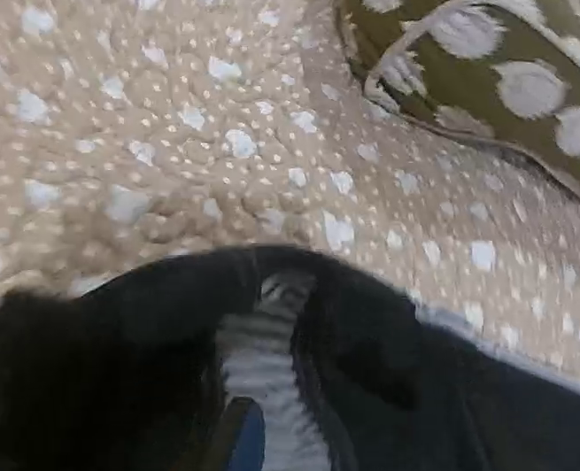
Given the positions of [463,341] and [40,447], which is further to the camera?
[463,341]

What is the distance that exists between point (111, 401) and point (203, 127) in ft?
0.43

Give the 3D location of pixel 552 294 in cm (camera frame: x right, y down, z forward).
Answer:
(16.2, 3.6, 30.9)

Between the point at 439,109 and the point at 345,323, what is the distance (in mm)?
150

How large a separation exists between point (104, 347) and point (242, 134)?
0.13 metres

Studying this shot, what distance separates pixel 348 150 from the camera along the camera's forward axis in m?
0.27

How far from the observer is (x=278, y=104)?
0.26 m

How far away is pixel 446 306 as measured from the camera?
26.0cm

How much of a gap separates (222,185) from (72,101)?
2.86 inches

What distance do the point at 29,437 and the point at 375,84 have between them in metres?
0.24

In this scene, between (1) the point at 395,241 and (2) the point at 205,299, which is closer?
(2) the point at 205,299

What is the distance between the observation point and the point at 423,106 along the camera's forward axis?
28.9 cm

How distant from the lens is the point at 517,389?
240 mm

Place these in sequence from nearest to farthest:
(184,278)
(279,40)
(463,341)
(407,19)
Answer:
(184,278) < (463,341) < (407,19) < (279,40)

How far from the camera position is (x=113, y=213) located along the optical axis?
194 millimetres

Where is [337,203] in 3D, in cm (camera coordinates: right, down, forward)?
(2.2, -1.5, 25.3)

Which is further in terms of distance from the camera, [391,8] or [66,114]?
[391,8]

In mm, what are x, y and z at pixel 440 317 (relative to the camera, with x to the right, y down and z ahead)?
(72, 39, 254)

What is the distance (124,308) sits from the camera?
147mm

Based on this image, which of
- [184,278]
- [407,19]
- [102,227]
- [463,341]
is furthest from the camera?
[407,19]

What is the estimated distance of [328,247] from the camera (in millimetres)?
240

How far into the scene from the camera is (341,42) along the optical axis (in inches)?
12.10

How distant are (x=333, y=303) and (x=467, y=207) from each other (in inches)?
5.60
